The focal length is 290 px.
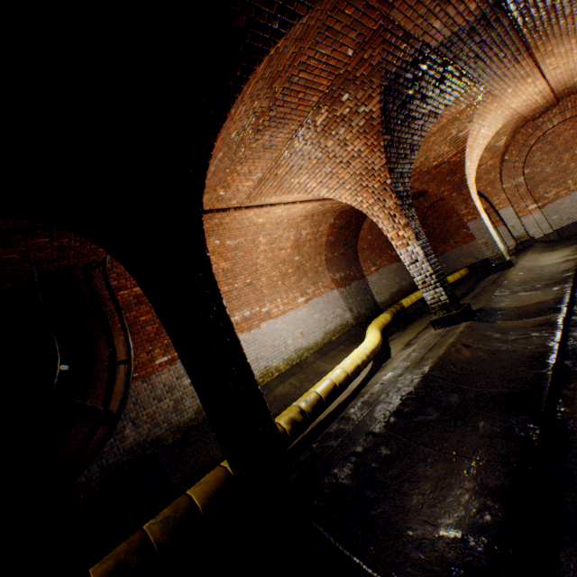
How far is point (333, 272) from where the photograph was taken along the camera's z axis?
463 inches

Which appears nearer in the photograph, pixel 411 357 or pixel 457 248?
pixel 411 357

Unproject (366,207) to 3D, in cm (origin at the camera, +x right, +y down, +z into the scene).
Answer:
(169, -175, 625)

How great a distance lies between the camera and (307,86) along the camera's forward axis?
4125 mm

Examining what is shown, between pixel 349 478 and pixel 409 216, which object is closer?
pixel 349 478

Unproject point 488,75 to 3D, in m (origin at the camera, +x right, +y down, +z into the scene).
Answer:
(4.17, -4.45, 6.02)

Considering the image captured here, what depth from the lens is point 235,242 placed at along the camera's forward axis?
26.5 feet

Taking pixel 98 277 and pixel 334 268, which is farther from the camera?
pixel 334 268

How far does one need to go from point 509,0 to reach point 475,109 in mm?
3401

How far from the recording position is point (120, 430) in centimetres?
607

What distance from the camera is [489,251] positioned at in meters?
9.29

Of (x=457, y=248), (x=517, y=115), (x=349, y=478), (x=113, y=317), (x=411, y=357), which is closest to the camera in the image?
(x=349, y=478)

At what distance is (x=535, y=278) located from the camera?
7355mm

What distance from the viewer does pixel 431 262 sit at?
19.4ft

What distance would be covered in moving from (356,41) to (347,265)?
9.12 metres

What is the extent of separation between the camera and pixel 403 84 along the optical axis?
4.82 meters

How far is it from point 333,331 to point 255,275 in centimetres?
367

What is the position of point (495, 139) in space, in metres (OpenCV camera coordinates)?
(7.76, -5.60, 10.82)

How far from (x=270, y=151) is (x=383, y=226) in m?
2.83

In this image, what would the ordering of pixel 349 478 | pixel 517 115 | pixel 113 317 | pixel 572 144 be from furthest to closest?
pixel 572 144
pixel 517 115
pixel 113 317
pixel 349 478

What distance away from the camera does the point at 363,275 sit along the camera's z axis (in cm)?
1298

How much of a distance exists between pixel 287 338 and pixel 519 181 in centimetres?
1169

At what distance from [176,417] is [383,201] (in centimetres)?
671
